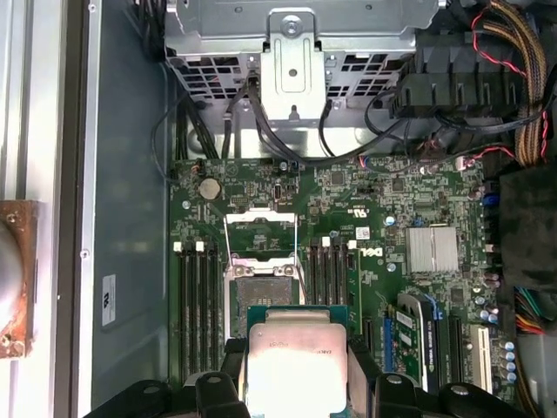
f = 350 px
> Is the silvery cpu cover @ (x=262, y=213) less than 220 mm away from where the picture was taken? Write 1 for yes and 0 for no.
0
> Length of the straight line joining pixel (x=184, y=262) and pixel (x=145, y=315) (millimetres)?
63 mm
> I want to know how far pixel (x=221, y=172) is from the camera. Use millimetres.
336 mm
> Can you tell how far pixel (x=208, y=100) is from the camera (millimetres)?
350 mm
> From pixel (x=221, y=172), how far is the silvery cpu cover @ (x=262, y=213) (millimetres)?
78 mm
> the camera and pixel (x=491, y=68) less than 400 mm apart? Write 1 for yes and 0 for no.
1
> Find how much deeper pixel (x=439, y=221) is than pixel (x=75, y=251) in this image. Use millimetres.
147 mm
